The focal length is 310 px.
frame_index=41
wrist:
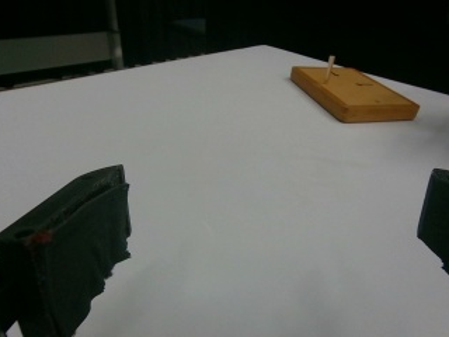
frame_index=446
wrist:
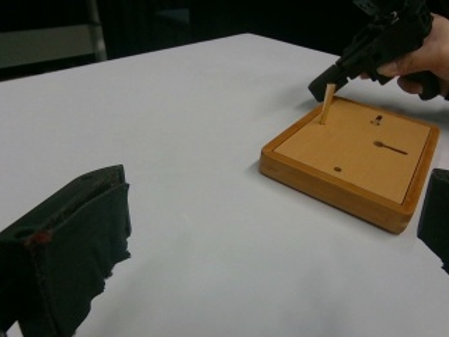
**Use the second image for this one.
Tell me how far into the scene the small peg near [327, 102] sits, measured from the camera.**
30.3 centimetres

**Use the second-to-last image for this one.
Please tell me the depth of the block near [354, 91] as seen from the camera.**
41.6 centimetres

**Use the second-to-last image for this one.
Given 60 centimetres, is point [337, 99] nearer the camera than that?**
Yes

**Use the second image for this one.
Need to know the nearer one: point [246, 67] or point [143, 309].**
Point [143, 309]

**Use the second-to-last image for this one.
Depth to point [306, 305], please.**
16.8 centimetres

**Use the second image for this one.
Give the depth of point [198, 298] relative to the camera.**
16.4 centimetres

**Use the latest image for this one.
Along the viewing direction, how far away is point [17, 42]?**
154.8 centimetres

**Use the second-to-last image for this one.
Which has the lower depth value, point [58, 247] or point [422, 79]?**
Point [58, 247]

